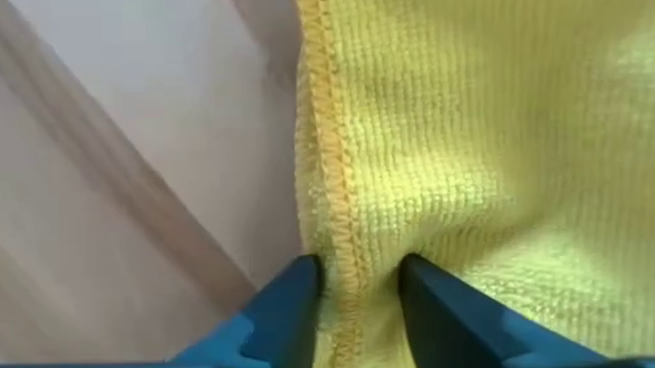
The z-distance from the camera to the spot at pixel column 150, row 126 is 9.9 centimetres.
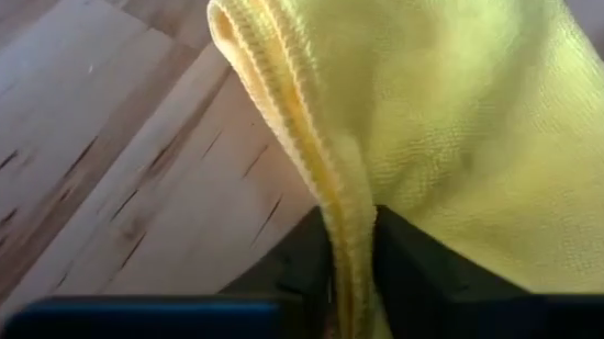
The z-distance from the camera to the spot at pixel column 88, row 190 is 8.8 centimetres.
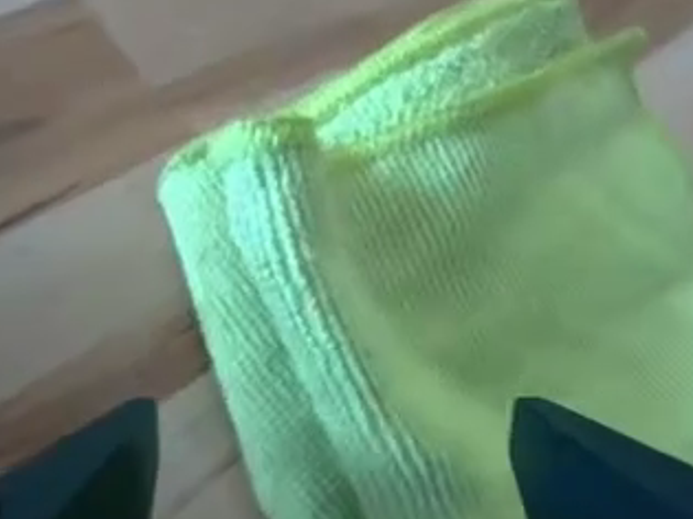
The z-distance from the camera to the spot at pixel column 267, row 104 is 17.4 centimetres.
